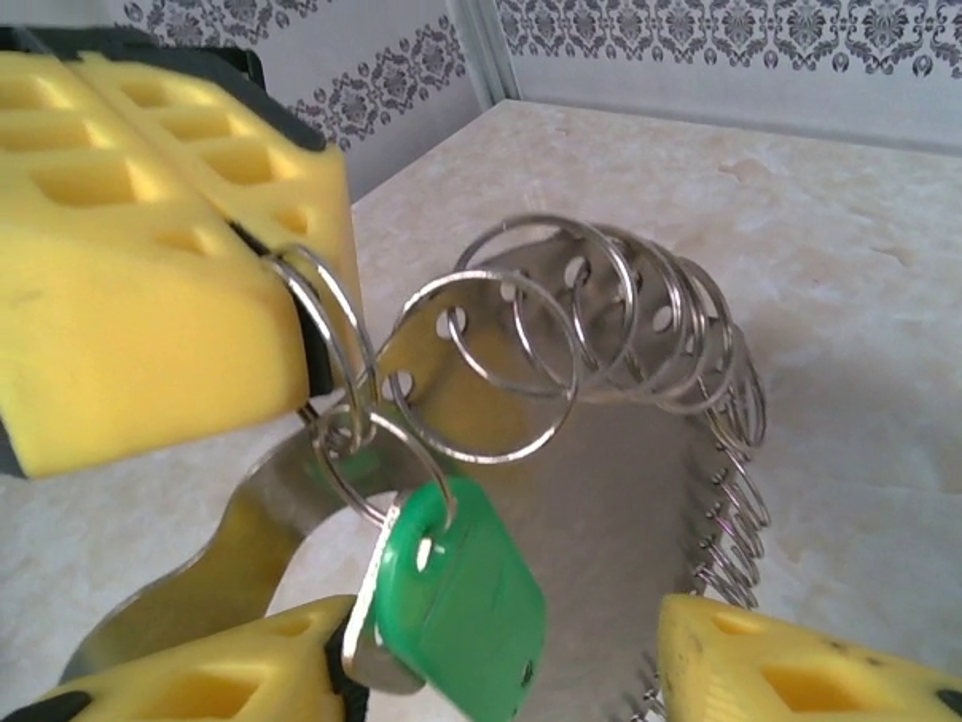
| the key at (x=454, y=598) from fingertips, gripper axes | 0.8 centimeters to the left / 1.2 centimeters up / 0.7 centimeters back |
